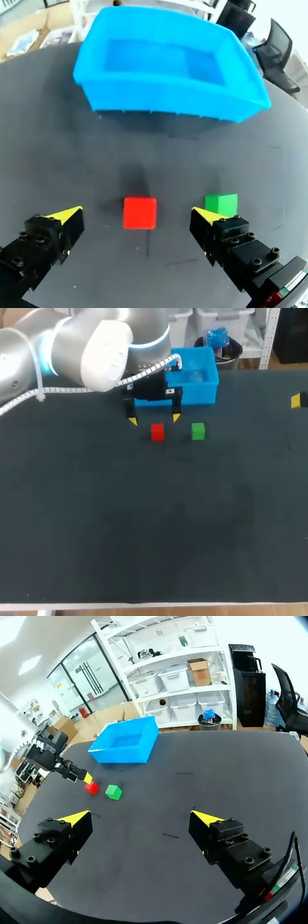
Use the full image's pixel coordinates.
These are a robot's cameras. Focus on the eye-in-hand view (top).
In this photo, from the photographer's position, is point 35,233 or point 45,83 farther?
point 45,83

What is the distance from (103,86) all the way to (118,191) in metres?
0.110

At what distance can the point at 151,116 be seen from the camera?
0.596ft

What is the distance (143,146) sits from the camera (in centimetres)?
17.1

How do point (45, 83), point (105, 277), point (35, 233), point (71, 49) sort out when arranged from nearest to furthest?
point (35, 233), point (105, 277), point (45, 83), point (71, 49)

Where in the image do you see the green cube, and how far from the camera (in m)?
(220,204), 0.146 m

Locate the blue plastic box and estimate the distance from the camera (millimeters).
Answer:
(166, 99), 154 millimeters

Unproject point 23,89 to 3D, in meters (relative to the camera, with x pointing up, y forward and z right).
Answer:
(0.107, 0.151, -0.205)

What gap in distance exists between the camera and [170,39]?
0.205 metres

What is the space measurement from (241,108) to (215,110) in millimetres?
37

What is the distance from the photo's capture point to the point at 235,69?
0.189 m

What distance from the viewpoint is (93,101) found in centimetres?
14.9

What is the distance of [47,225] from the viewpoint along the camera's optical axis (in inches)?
2.25

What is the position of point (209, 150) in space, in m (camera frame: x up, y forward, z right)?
(0.005, 0.188, 0.075)

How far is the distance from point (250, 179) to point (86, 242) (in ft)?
0.802

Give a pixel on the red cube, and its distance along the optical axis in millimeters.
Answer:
(139, 213), 128 millimeters

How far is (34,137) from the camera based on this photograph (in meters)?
0.144

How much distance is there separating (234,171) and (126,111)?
6.65 inches

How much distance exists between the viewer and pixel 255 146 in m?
0.210

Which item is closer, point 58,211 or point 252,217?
point 58,211
